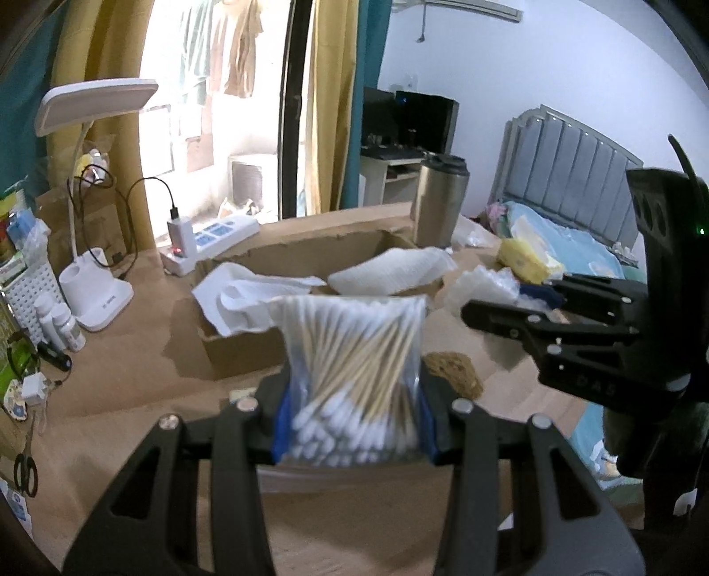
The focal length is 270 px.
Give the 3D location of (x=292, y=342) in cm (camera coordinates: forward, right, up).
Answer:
(10.1, -2.3, -2.1)

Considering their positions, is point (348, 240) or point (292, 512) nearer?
point (292, 512)

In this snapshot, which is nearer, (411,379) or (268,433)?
(268,433)

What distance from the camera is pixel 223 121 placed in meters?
1.861

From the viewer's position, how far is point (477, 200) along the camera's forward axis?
201.9 cm

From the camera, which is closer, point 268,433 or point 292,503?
point 268,433

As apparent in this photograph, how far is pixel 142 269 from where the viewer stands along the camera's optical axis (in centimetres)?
36.6

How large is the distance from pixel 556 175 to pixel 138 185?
2.444m

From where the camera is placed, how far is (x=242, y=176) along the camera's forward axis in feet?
7.453

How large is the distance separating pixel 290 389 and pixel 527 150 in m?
2.298

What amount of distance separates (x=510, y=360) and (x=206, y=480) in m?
0.238

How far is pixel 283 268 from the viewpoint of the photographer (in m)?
0.334

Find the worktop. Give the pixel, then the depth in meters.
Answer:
(133, 368), 0.221 meters

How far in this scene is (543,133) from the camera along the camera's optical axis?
1.440 meters

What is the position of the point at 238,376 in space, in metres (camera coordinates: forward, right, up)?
(0.245, -0.115, -0.091)

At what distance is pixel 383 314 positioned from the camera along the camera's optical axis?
108 mm

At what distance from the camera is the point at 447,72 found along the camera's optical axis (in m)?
1.530
